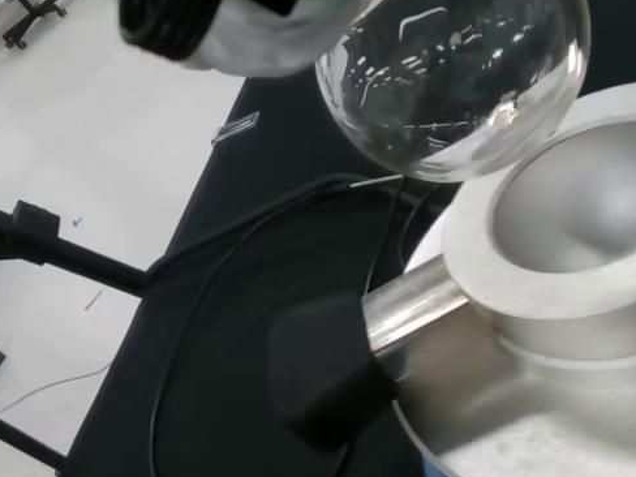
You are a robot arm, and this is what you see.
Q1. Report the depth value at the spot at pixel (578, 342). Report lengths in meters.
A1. About 0.177 m.

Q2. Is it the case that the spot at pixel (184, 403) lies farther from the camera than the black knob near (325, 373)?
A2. Yes

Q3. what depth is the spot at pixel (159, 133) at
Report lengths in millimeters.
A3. It's roughly 3056 mm from the lens.

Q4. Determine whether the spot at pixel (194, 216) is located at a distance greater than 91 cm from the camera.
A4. No

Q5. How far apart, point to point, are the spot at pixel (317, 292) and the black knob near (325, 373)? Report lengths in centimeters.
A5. 23.4 cm

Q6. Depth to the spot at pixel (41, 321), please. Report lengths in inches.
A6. Approximately 96.2 in.

